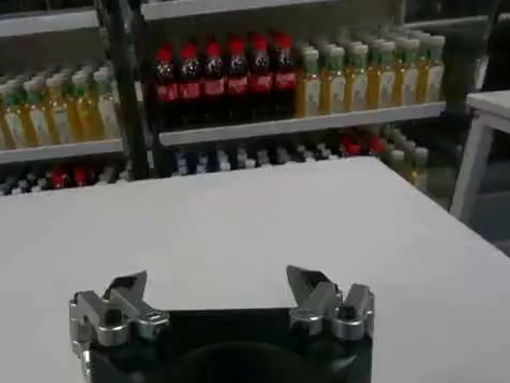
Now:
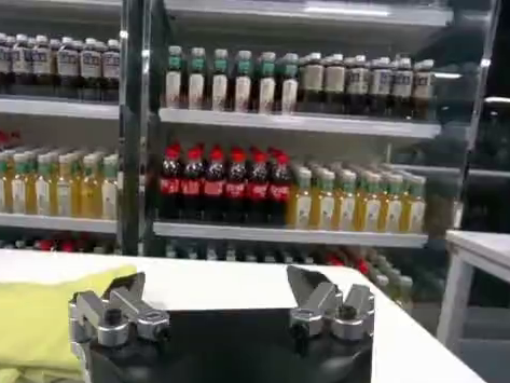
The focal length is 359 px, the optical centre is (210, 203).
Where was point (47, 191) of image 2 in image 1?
[44, 120]
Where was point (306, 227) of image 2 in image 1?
[317, 112]
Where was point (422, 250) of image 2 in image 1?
[439, 117]
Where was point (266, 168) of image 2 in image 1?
[269, 55]
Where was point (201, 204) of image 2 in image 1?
[204, 106]
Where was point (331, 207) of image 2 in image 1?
[342, 88]
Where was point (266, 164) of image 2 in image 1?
[268, 50]
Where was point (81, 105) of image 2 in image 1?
[53, 16]
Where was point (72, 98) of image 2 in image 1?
[42, 10]
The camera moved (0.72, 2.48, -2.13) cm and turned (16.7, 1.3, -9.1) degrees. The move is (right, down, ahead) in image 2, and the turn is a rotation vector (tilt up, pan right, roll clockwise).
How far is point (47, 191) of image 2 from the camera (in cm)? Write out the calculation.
Match in image 1: (44, 120)
Lens distortion: small
With the camera's turn undone = (44, 120) rotated by (-16.7, -1.3, 9.1) degrees = (47, 200)
Parallax in y = 200 - 191 = 9 px, too small to triangulate
Estimated depth ≈ 113.4 cm
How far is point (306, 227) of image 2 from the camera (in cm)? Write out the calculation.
Match in image 1: (317, 112)
Lens distortion: small
With the camera's turn undone = (317, 112) rotated by (-16.7, -1.3, 9.1) degrees = (310, 235)
Parallax in y = 235 - 227 = 8 px, too small to triangulate
Estimated depth ≈ 115.2 cm
